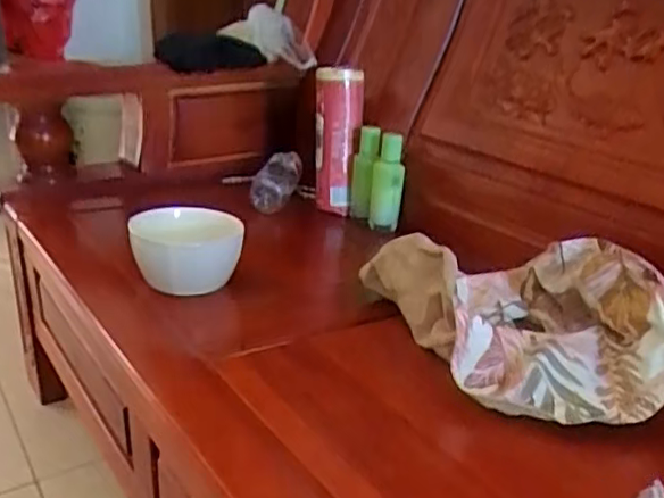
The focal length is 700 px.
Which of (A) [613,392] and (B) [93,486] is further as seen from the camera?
(B) [93,486]

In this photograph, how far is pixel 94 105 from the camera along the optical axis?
6.452 feet

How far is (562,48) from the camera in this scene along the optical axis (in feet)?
3.027

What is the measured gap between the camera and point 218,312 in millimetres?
826

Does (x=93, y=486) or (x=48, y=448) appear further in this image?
(x=48, y=448)

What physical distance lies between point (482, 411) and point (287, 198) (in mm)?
635

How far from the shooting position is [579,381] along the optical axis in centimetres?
67.6

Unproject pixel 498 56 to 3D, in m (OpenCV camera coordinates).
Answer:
(0.244, -0.282, 1.024)

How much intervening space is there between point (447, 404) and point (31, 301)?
28.65 inches

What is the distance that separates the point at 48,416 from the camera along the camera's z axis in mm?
1273

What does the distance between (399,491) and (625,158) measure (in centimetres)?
52.0

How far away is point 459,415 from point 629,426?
15.3 centimetres

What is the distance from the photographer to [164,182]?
119.6 centimetres

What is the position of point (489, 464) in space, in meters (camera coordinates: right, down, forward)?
(0.136, 0.187, 0.606)

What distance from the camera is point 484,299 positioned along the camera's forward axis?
0.856 meters

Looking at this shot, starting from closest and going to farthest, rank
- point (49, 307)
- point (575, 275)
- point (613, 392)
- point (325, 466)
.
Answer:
point (325, 466)
point (613, 392)
point (575, 275)
point (49, 307)

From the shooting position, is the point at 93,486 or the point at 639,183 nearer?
the point at 639,183

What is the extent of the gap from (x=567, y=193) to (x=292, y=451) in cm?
51.1

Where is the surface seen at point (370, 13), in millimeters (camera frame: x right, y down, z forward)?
(76, -469, 1391)

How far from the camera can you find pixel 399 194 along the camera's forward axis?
3.735ft

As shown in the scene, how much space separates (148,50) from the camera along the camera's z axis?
1566 millimetres

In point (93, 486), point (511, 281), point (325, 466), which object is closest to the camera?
point (325, 466)

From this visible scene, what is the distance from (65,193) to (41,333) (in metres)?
0.220
